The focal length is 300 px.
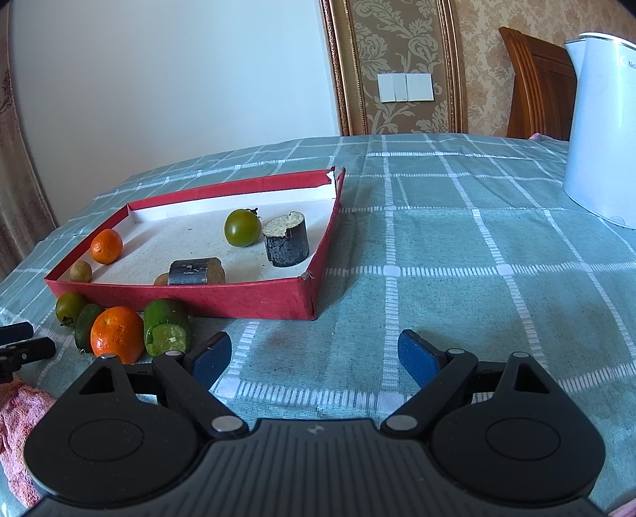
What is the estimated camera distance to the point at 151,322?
0.16 metres

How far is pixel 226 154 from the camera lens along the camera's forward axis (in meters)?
0.66

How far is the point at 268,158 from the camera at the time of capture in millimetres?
546

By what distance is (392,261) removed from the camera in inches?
8.85

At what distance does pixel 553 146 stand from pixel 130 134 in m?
1.25

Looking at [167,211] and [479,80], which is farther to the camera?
[479,80]

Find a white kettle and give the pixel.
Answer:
[600,123]

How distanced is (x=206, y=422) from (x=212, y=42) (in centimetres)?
99.8

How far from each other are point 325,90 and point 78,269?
83.0 centimetres

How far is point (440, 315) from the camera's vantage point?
0.566 ft

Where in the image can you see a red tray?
(239, 304)

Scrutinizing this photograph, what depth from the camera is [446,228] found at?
9.94 inches

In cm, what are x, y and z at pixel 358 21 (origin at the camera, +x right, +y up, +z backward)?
(12.2, 68.3, -61.7)

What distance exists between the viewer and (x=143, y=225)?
374mm

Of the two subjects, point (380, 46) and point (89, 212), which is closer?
point (89, 212)

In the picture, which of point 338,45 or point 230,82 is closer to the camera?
point 338,45

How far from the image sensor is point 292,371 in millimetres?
157

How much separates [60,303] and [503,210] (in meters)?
0.45

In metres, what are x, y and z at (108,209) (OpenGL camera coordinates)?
(-0.432, 0.117, -0.506)

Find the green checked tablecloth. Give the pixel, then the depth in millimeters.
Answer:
[457,246], 228 millimeters
